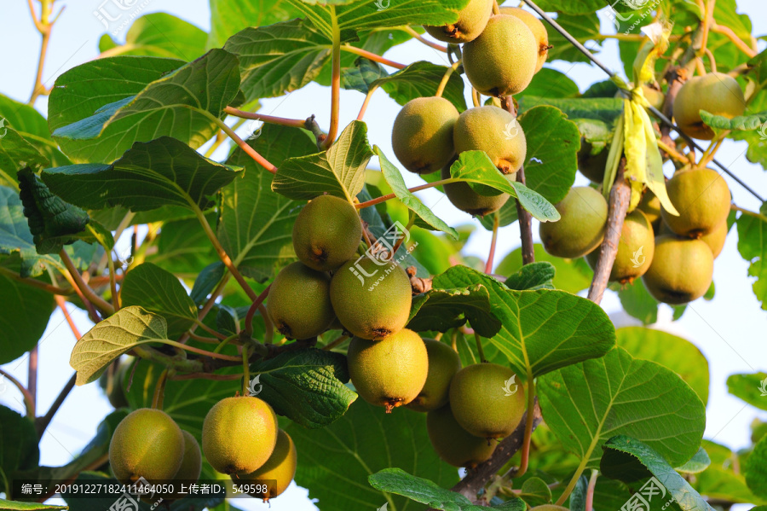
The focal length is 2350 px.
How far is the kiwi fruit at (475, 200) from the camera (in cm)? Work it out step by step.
Edge pixels: (441, 169), (501, 206)
Real span ≈ 5.0 cm
Span in pixels = sqrt((501 - 441)^2 + (206 - 169)^2) = 70 px
Depth = focal length * real span / span in pixels = 2350 * 5.0 / 70 = 167.9 cm
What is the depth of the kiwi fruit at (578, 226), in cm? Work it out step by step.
Edge pixels: (573, 187), (573, 258)
Real span ≈ 5.4 cm
Span in pixels = 258 - 187 = 71 px
Depth = focal length * real span / span in pixels = 2350 * 5.4 / 71 = 178.7 cm
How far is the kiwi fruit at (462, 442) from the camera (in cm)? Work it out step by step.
Edge pixels: (427, 412), (489, 458)
Real span ≈ 5.5 cm
Span in pixels = sqrt((489 - 427)^2 + (458 - 412)^2) = 77 px
Depth = focal length * real span / span in pixels = 2350 * 5.5 / 77 = 167.9 cm
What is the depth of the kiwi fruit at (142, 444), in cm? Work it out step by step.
Edge pixels: (109, 445), (184, 444)
Real span ≈ 5.2 cm
Span in pixels = sqrt((184 - 109)^2 + (445 - 444)^2) = 75 px
Depth = focal length * real span / span in pixels = 2350 * 5.2 / 75 = 162.9 cm
